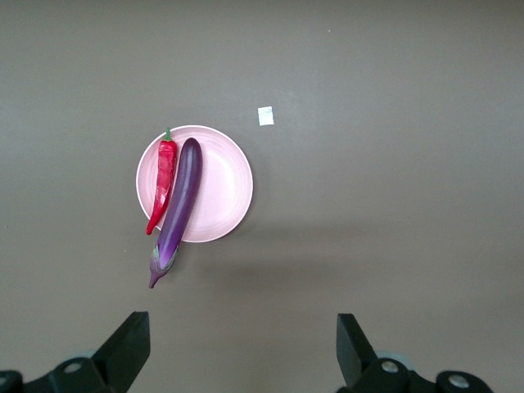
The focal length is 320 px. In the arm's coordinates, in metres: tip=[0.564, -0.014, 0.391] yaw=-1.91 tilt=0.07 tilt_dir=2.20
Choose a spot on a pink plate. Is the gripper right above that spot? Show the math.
Pink plate: pixel (218, 185)
Where the gripper would land: (267, 202)
Gap right in the picture ≈ -0.085 m
Gap up in the picture ≈ 0.033 m
Picture right, in the arm's axes = (cos(yaw), sin(yaw)) = (cos(-1.91), sin(-1.91)) = (-0.333, -0.943)
Picture up, in the arm's axes = (-sin(yaw), cos(yaw)) = (0.943, -0.333)
Move = gap right · picture right + gap up · picture up = -0.085 · (-0.333, -0.943) + 0.033 · (0.943, -0.333) = (0.059, 0.069) m
Goal = tip + move = (0.564, -0.014) + (0.059, 0.069) = (0.623, 0.055) m
Distance to move = √(0.059² + 0.069²) = 0.091 m
Lined up (within 0.02 m)? 0.091 ≥ 0.02, so no
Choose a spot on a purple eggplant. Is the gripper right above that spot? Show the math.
Purple eggplant: pixel (178, 209)
Where the gripper would land: (267, 202)
Gap right in the picture ≈ -0.139 m
Gap up in the picture ≈ 0.002 m
Picture right, in the arm's axes = (cos(yaw), sin(yaw)) = (cos(-1.91), sin(-1.91)) = (-0.333, -0.943)
Picture up, in the arm's axes = (-sin(yaw), cos(yaw)) = (0.943, -0.333)
Move = gap right · picture right + gap up · picture up = -0.139 · (-0.333, -0.943) + 0.002 · (0.943, -0.333) = (0.048, 0.130) m
Goal = tip + move = (0.564, -0.014) + (0.048, 0.130) = (0.612, 0.116) m
Distance to move = √(0.048² + 0.130²) = 0.139 m
Lined up (within 0.02 m)? 0.139 ≥ 0.02, so no
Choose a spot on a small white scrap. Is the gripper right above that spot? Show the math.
Small white scrap: pixel (265, 116)
Where the gripper would land: (267, 202)
Gap right in the picture ≈ -0.001 m
Gap up in the picture ≈ 0.148 m
Picture right, in the arm's axes = (cos(yaw), sin(yaw)) = (cos(-1.91), sin(-1.91)) = (-0.333, -0.943)
Picture up, in the arm's axes = (-sin(yaw), cos(yaw)) = (0.943, -0.333)
Move = gap right · picture right + gap up · picture up = -0.001 · (-0.333, -0.943) + 0.148 · (0.943, -0.333) = (0.140, -0.048) m
Goal = tip + move = (0.564, -0.014) + (0.140, -0.048) = (0.704, -0.062) m
Distance to move = √(0.140² + (-0.048)²) = 0.148 m
Lined up (within 0.02 m)? 0.148 ≥ 0.02, so no
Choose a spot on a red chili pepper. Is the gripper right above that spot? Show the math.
Red chili pepper: pixel (162, 182)
Where the gripper would land: (267, 202)
Gap right in the picture ≈ -0.174 m
Gap up in the picture ≈ 0.043 m
Picture right, in the arm's axes = (cos(yaw), sin(yaw)) = (cos(-1.91), sin(-1.91)) = (-0.333, -0.943)
Picture up, in the arm's axes = (-sin(yaw), cos(yaw)) = (0.943, -0.333)
Move = gap right · picture right + gap up · picture up = -0.174 · (-0.333, -0.943) + 0.043 · (0.943, -0.333) = (0.098, 0.150) m
Goal = tip + move = (0.564, -0.014) + (0.098, 0.150) = (0.662, 0.136) m
Distance to move = √(0.098² + 0.150²) = 0.179 m
Lined up (within 0.02 m)? 0.179 ≥ 0.02, so no
